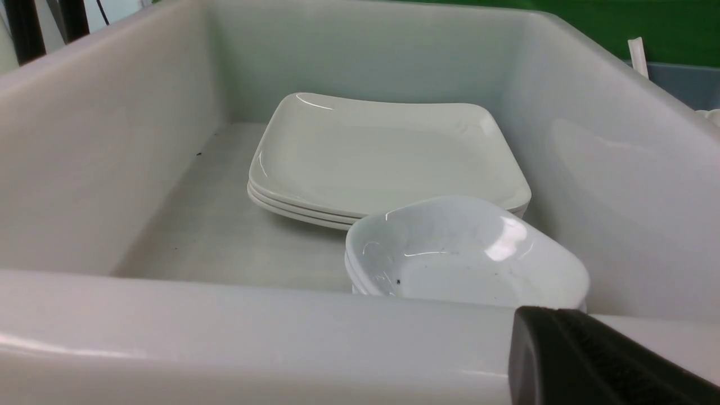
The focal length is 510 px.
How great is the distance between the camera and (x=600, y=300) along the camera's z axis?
0.34 meters

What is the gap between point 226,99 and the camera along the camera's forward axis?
0.59 m

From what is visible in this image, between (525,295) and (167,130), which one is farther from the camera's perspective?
(167,130)

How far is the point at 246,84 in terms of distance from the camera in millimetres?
589

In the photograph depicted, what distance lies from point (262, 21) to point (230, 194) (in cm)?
21.2

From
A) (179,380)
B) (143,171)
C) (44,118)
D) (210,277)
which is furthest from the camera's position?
(143,171)

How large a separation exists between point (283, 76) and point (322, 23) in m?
0.07

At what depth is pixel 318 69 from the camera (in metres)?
0.58

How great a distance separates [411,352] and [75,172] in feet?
0.90

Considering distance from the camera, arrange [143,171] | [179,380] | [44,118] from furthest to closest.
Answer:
[143,171]
[44,118]
[179,380]

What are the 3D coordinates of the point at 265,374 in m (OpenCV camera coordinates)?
(-0.026, 0.044, 0.134)

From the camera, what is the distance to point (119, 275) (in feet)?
1.17

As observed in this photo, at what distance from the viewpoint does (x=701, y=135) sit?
27.3 centimetres

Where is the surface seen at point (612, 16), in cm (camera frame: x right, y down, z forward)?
(29.4, -22.6, 59.9)

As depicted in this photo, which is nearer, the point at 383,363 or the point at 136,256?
the point at 383,363

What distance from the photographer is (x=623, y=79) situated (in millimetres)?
357

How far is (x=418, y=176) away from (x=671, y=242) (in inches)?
8.92

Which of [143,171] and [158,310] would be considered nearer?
[158,310]

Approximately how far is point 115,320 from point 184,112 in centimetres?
38.3

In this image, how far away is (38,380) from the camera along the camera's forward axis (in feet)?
0.45

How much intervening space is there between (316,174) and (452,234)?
6.28 inches

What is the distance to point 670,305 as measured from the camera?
27.4cm

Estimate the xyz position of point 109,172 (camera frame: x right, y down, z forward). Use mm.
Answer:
(-179, -26, 363)
